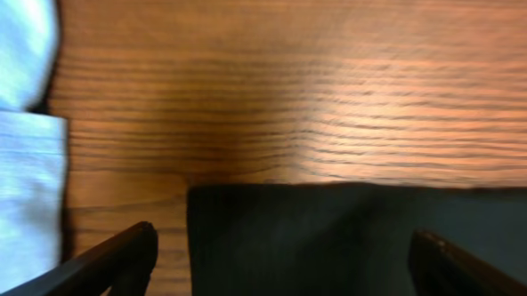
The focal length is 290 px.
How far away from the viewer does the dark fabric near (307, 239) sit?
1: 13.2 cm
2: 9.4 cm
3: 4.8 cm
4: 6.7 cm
1
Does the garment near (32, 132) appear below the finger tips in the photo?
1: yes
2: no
2
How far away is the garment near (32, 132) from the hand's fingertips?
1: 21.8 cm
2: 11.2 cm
2
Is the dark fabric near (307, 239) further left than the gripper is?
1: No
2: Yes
1
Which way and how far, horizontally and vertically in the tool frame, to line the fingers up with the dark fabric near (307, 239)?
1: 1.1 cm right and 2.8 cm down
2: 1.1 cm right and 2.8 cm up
1
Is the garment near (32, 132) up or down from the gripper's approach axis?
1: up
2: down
1
